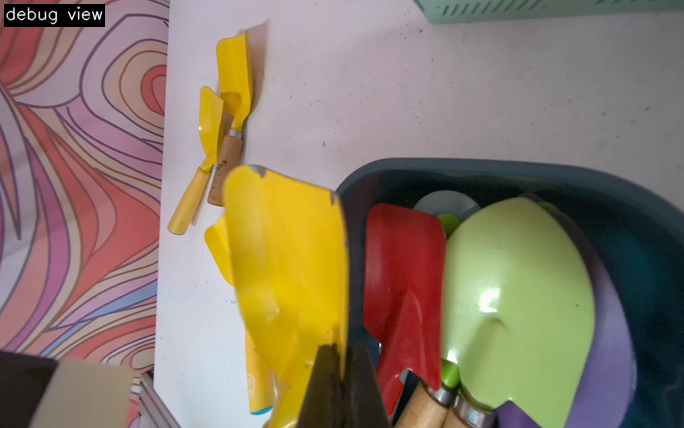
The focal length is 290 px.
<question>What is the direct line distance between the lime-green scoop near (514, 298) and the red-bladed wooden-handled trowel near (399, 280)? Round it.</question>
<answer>6 cm</answer>
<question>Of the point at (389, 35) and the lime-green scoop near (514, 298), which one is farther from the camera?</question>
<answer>the point at (389, 35)</answer>
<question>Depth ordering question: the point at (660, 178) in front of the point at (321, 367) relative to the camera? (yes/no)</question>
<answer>no</answer>
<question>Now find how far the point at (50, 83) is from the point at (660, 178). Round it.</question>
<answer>73 cm</answer>
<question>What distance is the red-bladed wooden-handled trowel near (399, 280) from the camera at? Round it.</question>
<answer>18 cm</answer>
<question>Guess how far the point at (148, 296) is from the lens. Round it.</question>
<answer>60 cm</answer>
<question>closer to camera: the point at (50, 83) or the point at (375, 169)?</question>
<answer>the point at (375, 169)</answer>
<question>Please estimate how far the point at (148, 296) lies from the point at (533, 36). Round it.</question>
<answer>72 cm</answer>
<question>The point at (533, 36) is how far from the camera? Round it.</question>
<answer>16 cm</answer>
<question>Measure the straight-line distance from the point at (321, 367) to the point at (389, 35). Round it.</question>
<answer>23 cm</answer>
